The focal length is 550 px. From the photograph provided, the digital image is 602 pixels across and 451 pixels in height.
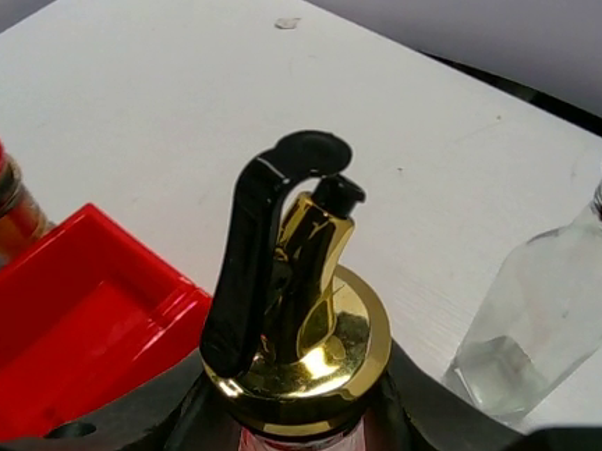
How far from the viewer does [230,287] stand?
0.276 ft

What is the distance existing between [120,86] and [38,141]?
0.11m

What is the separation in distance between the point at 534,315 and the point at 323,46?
1.586 ft

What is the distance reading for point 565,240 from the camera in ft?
0.80

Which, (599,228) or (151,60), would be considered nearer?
(599,228)

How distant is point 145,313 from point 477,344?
0.27m

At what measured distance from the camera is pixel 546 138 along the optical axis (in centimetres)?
56.6

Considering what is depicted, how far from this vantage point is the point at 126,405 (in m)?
0.09

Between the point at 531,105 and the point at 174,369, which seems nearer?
the point at 174,369

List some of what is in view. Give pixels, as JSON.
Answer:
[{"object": "clear glass bottle", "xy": [300, 347]}]

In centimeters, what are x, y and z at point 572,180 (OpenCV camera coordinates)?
(26.9, -4.5, 53.3)

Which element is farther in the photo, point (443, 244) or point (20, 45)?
point (20, 45)

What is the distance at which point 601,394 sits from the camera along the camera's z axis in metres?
0.41

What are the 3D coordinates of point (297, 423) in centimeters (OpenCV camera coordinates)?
(-0.1, 3.5, 9.4)

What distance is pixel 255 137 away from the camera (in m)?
0.58

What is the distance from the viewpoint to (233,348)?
0.09m

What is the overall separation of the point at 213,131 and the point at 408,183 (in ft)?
0.69

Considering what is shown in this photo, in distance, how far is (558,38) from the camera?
1.890 feet
